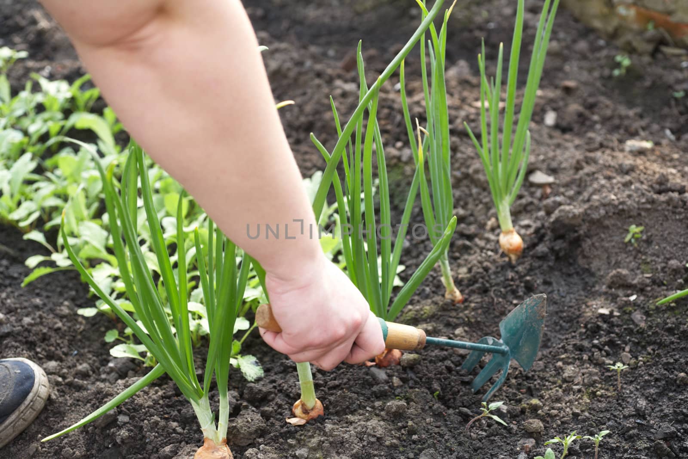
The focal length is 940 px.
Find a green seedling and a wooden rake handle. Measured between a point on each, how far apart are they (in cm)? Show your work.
Green seedling: pixel (488, 413), depth ≈ 73.0 cm
Wooden rake handle: pixel (389, 330), depth ≈ 67.2 cm
Gap in the image plane ≈ 10.6 cm
Depth gap = 73.0 − 67.2 = 5.8 cm
Straight-line distance = √(gap in the image plane² + depth gap²) = √(10.6² + 5.8²) = 12.1 cm
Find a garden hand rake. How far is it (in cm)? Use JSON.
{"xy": [502, 349], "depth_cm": 73.7}
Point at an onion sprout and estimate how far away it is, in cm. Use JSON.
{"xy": [367, 217], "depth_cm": 72.5}
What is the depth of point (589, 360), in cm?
79.5
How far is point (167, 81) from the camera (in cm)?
49.6
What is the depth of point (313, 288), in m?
0.558
